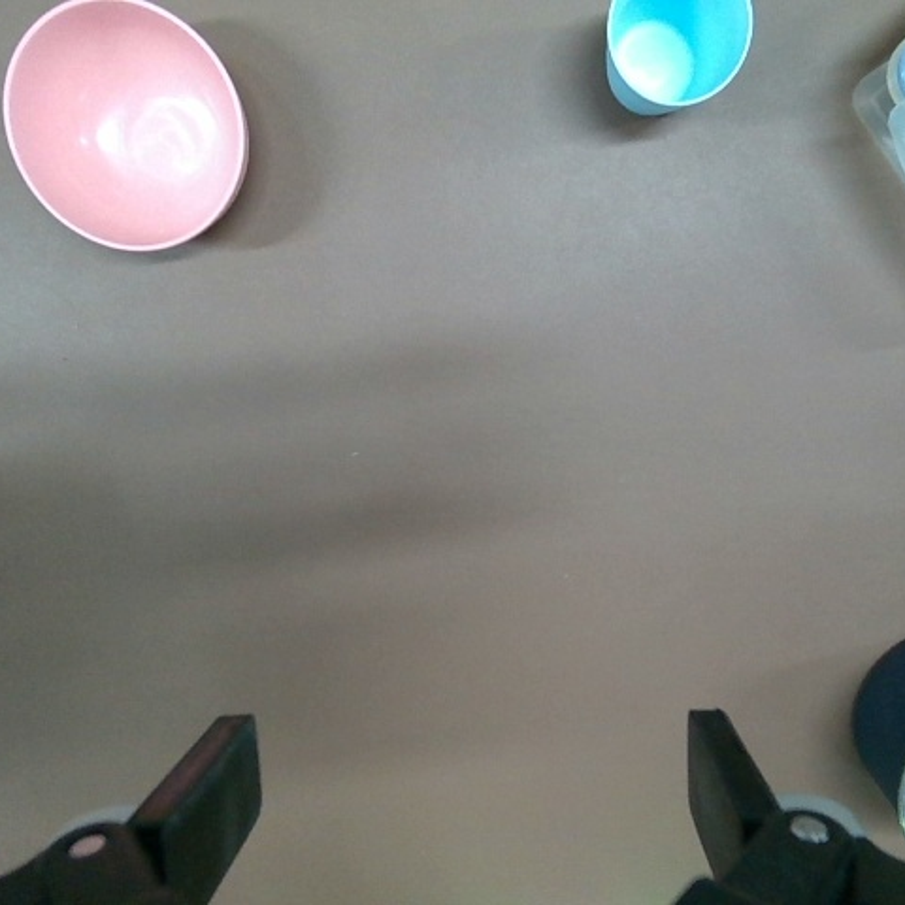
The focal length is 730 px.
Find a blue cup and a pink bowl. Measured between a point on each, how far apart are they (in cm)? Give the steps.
Blue cup: pixel (677, 51), depth ≈ 45.0 cm
Pink bowl: pixel (125, 114), depth ≈ 44.5 cm
Difference across the image ≈ 34.4 cm
Depth difference = 45.0 − 44.5 = 0.5 cm
Total distance = √(difference across the image² + depth difference²) = √(34.4² + 0.5²) = 34.4 cm
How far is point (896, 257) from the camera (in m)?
0.487
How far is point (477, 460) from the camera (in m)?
0.519
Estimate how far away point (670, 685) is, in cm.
56.7
